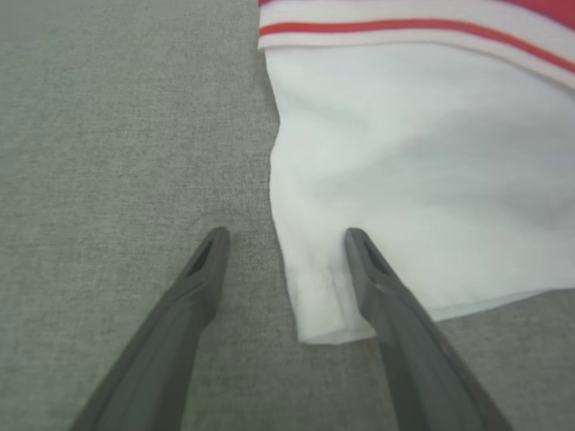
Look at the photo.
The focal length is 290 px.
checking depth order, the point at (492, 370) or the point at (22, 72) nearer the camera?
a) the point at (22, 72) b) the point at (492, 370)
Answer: b
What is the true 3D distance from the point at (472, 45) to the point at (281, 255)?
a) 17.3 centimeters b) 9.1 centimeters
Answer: b
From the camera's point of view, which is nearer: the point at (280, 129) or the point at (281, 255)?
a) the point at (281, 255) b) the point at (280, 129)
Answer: a
